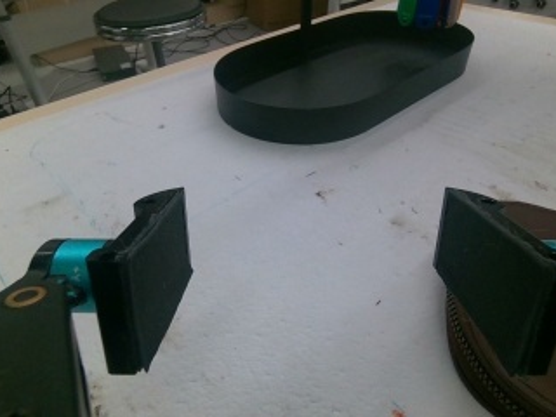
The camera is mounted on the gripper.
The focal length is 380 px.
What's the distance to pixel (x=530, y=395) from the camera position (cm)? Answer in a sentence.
The z-distance from the camera to pixel (x=530, y=395) is 12.5 cm.

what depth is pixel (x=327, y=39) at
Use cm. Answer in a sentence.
Pixel (x=327, y=39) is at a depth of 43.3 cm.

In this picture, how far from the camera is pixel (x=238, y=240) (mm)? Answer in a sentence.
The distance from the camera to pixel (x=238, y=240) is 215 mm.

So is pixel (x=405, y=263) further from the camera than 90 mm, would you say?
yes

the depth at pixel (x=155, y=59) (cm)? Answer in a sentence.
Seen from the camera, pixel (x=155, y=59) lies at a depth of 118.7 cm.

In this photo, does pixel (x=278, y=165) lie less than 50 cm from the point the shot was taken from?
yes

